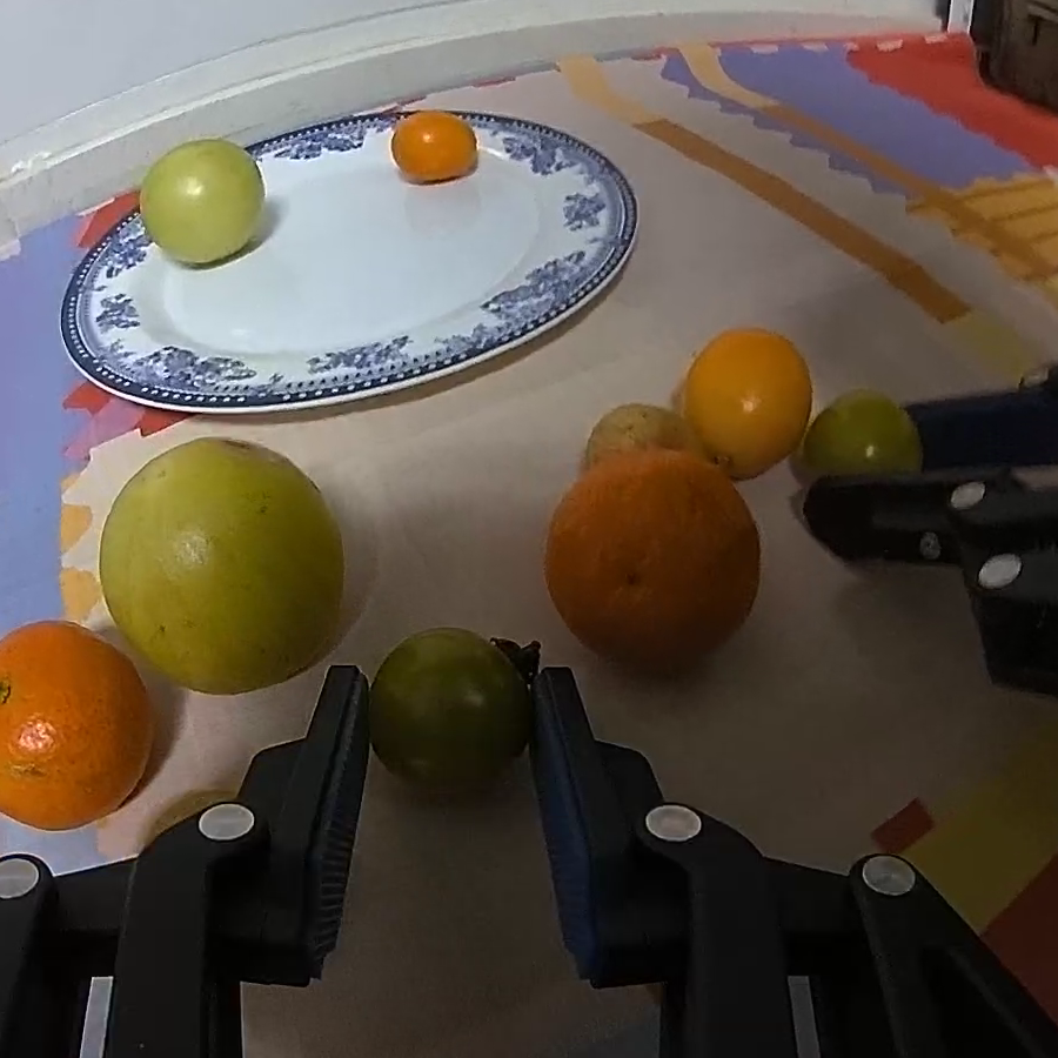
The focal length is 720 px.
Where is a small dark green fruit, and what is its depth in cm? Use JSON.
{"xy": [447, 724], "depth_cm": 10.6}
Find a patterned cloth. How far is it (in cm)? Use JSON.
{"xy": [808, 765], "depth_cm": 11.9}
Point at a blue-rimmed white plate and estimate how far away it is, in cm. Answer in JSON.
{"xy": [452, 356], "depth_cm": 18.8}
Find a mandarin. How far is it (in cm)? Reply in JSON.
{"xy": [53, 724], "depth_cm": 11.1}
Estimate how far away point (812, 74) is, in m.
0.368
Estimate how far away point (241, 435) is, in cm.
19.7
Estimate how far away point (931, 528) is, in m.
0.116
